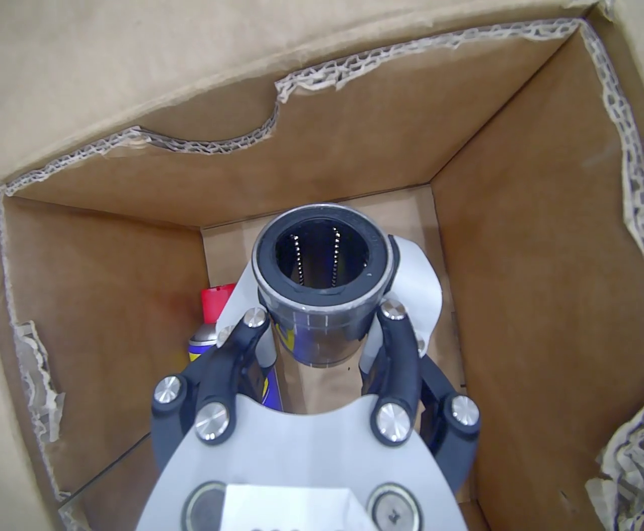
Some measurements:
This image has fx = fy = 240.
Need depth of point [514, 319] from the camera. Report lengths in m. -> 0.119 m or so.
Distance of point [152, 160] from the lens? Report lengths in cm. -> 9.6 cm from the camera.
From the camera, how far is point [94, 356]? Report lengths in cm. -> Roughly 12.7 cm.
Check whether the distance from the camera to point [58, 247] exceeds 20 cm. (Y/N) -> N
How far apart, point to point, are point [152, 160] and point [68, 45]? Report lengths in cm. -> Around 4.6 cm, point to point.
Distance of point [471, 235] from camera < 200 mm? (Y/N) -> Y
